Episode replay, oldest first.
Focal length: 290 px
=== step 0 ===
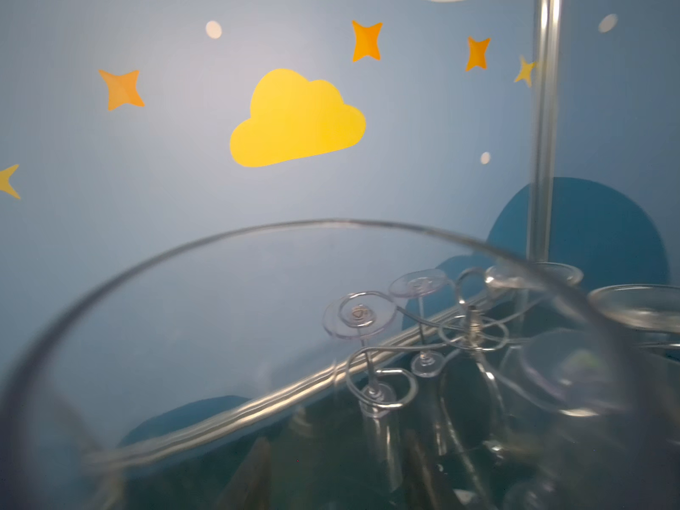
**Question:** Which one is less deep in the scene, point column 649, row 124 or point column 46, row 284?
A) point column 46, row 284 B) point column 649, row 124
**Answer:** A

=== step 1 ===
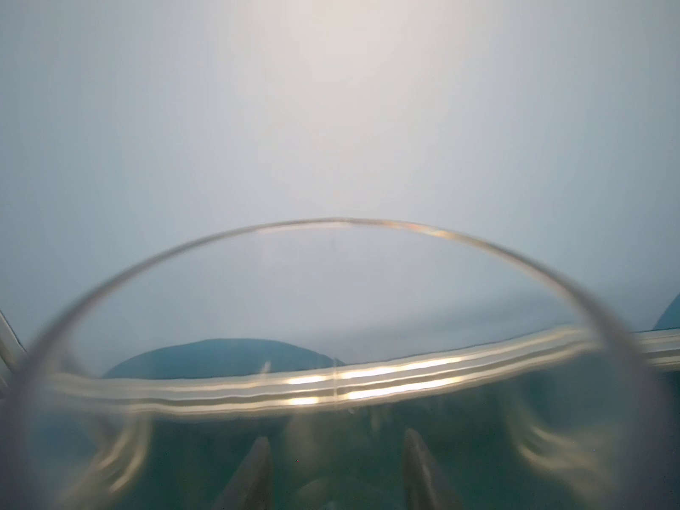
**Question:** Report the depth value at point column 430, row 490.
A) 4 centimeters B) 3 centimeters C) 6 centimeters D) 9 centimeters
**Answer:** C

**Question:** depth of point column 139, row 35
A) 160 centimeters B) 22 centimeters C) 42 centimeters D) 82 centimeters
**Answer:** B

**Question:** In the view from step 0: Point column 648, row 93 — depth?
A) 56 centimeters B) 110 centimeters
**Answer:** A

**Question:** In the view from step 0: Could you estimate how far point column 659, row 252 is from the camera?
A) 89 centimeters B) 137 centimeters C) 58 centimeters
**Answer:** C

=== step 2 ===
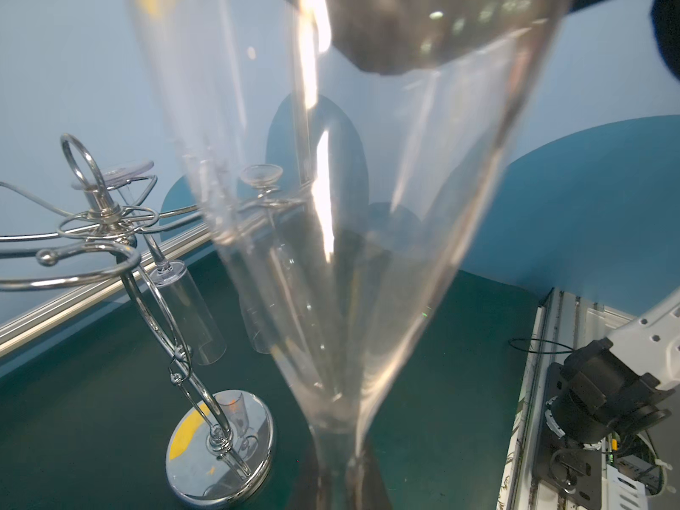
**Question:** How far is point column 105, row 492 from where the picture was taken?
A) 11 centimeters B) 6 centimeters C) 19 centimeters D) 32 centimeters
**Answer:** D

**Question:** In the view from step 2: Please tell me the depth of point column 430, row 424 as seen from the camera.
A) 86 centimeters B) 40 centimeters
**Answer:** B

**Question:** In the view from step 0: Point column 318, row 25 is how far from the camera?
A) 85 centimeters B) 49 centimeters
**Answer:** B

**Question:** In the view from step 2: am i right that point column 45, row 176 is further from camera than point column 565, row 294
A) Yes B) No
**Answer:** B

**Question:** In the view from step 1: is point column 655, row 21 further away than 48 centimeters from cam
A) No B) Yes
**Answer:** A

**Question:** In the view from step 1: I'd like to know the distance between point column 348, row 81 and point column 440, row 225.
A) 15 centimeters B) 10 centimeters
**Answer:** A

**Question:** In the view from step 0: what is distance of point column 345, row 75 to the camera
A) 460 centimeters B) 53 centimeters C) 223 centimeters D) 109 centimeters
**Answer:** B

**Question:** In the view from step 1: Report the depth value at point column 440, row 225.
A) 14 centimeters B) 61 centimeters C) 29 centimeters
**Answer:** C

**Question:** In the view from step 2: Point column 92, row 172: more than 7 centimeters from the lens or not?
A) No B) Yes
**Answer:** B

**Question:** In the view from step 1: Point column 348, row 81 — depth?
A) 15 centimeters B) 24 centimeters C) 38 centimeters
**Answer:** B

